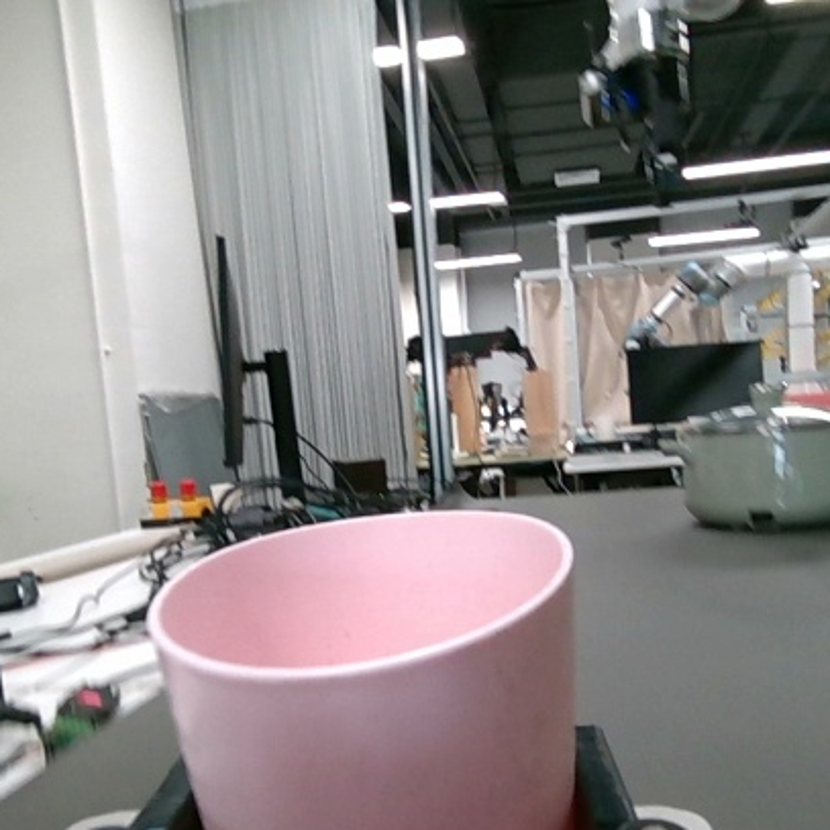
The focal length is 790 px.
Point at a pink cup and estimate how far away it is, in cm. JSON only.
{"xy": [376, 692], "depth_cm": 9.6}
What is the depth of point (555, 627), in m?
0.116
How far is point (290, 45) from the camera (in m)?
2.806
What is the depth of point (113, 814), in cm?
39.8
